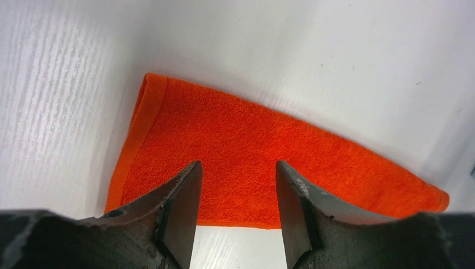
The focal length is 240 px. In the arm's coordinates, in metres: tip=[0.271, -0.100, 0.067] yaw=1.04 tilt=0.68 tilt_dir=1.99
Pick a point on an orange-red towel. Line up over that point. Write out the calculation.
Orange-red towel: pixel (193, 123)
Spot straight below the gripper: (210, 138)
Error right in the image ≈ -0.014 m
Error up in the image ≈ 0.015 m
Image right, in the arm's axes = (cos(yaw), sin(yaw)) = (cos(1.04), sin(1.04)) = (0.506, 0.862)
Image up, in the arm's axes = (-sin(yaw), cos(yaw)) = (-0.862, 0.506)
Move = error right × image right + error up × image up = -0.014 × (0.506, 0.862) + 0.015 × (-0.862, 0.506) = (-0.020, -0.004) m
Target = tip + move = (0.271, -0.100) + (-0.020, -0.004) = (0.251, -0.104) m
Distance to move = √((-0.020)² + (-0.004)²) = 0.02040 m
Lined up to begin with (within 0.02 m)? 0.02040 ≥ 0.02, so no
